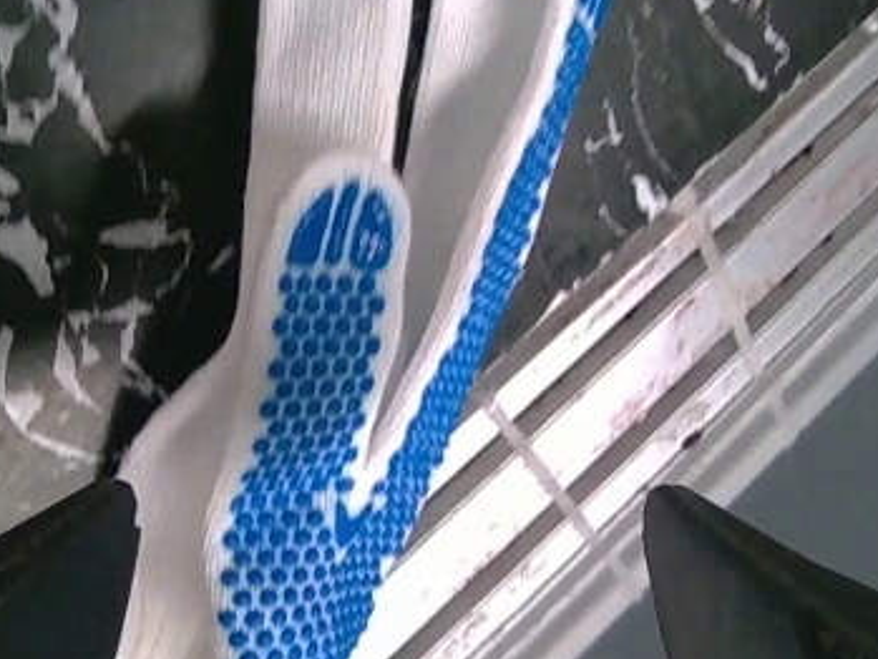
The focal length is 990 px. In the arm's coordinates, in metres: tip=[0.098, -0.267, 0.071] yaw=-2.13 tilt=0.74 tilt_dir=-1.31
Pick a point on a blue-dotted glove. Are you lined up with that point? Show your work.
Blue-dotted glove: pixel (340, 421)
Where the gripper would land if lowered vertically: (305, 438)
Offset right in the image ≈ 0.007 m
Offset up in the image ≈ 0.002 m
Image right, in the arm's axes = (cos(yaw), sin(yaw)) = (cos(-2.13), sin(-2.13)) = (-0.531, -0.848)
Image up, in the arm's axes = (-sin(yaw), cos(yaw)) = (0.848, -0.531)
Move = offset right · image right + offset up · image up = 0.007 · (-0.531, -0.848) + 0.002 · (0.848, -0.531) = (-0.002, -0.007) m
Target = tip + move = (0.098, -0.267) + (-0.002, -0.007) = (0.096, -0.274) m
Length of the move = √((-0.002)² + (-0.007)²) = 0.007 m
Lined up (within 0.02 m)? 0.007 < 0.02, so yes
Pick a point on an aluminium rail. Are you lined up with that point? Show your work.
Aluminium rail: pixel (791, 247)
Where the gripper would land if lowered vertically: (305, 438)
Offset right in the image ≈ 0.163 m
Offset up in the image ≈ 0.009 m
Image right, in the arm's axes = (cos(yaw), sin(yaw)) = (cos(-2.13), sin(-2.13)) = (-0.531, -0.848)
Image up, in the arm's axes = (-sin(yaw), cos(yaw)) = (0.848, -0.531)
Move = offset right · image right + offset up · image up = 0.163 · (-0.531, -0.848) + 0.009 · (0.848, -0.531) = (-0.079, -0.143) m
Target = tip + move = (0.098, -0.267) + (-0.079, -0.143) = (0.019, -0.410) m
Length of the move = √((-0.079)² + (-0.143)²) = 0.163 m
Lined up (within 0.02 m)? 0.163 ≥ 0.02, so no
